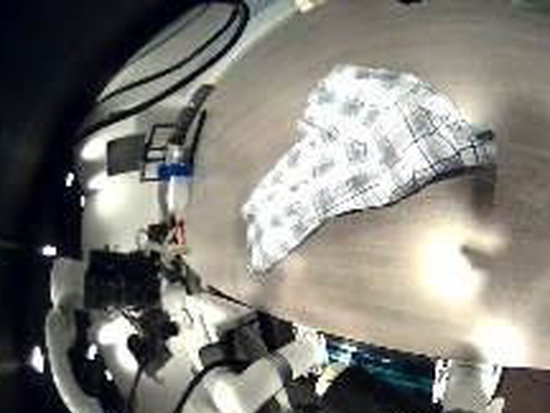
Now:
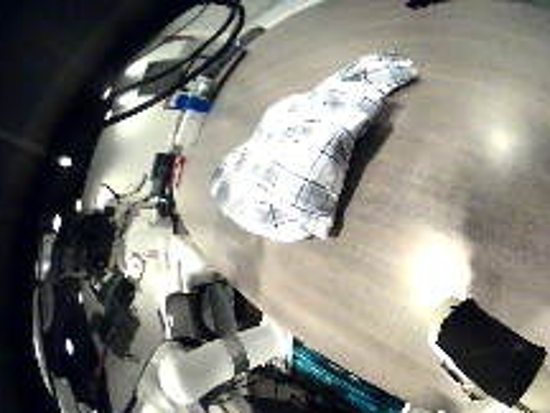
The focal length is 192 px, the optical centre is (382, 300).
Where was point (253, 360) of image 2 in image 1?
[296, 370]
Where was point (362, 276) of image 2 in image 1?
[367, 264]
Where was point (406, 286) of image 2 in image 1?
[400, 260]
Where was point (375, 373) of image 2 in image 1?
[399, 339]
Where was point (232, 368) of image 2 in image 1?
[279, 380]
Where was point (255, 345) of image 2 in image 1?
[296, 357]
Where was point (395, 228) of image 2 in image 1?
[379, 220]
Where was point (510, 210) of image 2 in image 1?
[456, 177]
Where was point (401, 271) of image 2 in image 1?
[393, 250]
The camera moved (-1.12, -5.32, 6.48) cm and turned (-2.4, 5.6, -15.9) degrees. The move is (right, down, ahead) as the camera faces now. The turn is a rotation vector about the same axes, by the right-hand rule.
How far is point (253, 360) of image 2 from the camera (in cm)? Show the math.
In image 1: (296, 370)
Lens distortion: too large to triangulate
Depth by eye: about 38.9 cm
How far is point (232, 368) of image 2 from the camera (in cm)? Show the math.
In image 1: (279, 380)
Lens distortion: too large to triangulate
Depth by eye: about 33.8 cm
